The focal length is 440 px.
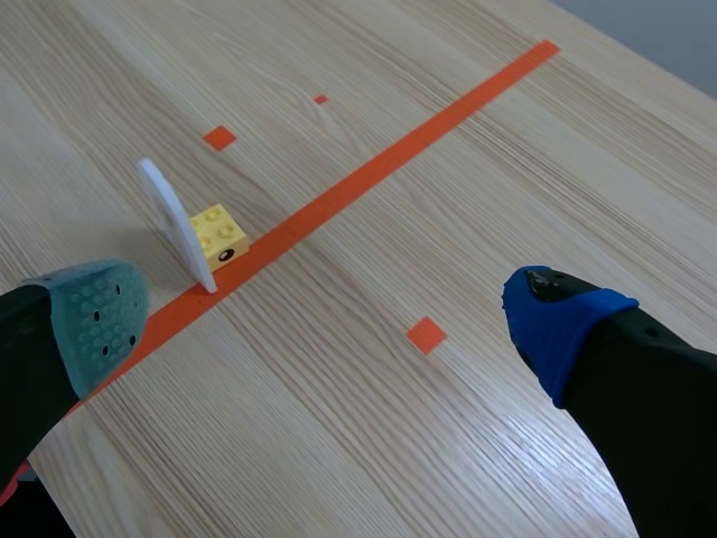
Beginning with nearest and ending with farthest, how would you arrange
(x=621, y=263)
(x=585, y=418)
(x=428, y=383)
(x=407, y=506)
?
(x=585, y=418), (x=407, y=506), (x=428, y=383), (x=621, y=263)

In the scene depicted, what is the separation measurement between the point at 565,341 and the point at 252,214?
0.834ft

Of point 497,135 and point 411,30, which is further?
point 411,30

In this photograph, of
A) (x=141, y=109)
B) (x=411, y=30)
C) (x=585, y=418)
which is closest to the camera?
(x=585, y=418)

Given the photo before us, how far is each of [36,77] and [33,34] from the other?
2.21 inches

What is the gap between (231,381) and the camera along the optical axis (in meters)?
0.255

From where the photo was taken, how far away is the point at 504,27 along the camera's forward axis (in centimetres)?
43.8

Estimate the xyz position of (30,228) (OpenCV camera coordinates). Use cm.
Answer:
(-22.1, -2.5, 28.6)

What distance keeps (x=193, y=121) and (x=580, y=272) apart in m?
0.315

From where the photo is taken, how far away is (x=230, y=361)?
0.260 metres

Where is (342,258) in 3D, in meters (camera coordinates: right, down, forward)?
(-0.016, -0.006, 0.300)

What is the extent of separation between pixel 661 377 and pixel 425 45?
0.413 m

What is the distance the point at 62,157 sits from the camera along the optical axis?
314 millimetres

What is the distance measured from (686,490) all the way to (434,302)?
0.746 ft

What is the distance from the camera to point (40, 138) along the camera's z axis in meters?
0.320

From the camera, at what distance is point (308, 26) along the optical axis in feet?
1.342

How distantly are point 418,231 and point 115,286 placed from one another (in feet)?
0.786

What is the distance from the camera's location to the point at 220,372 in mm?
257

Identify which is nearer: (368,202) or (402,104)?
(368,202)

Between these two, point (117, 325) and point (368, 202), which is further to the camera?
point (368, 202)

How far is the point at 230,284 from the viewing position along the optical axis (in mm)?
282

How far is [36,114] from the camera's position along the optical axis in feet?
1.080

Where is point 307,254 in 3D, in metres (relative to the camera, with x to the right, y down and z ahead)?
(-0.039, -0.008, 0.298)
